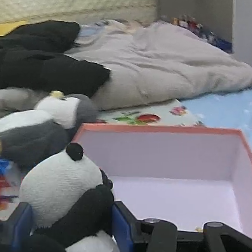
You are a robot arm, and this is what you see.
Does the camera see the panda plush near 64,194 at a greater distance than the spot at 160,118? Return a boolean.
False

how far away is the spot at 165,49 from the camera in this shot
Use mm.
Approximately 1217 mm.

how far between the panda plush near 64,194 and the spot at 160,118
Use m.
That's roughly 0.711 m.

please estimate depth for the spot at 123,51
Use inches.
44.1 in or so.

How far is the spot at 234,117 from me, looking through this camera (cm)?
About 82.9 cm.

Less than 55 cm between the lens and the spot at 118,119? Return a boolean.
False

